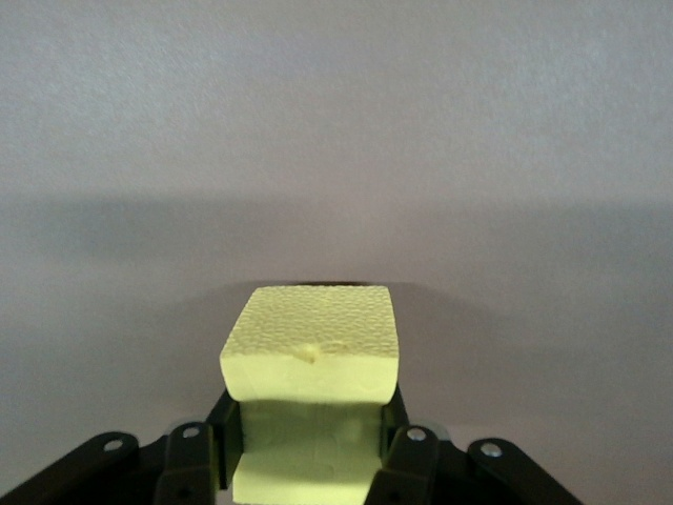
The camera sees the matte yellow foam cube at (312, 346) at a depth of 132 millimeters.
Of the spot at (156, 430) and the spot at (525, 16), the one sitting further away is the spot at (156, 430).
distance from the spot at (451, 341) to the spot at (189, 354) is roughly 137 millimeters
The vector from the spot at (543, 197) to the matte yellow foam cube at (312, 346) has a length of 127 millimeters.
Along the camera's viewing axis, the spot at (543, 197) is 185 millimeters out.
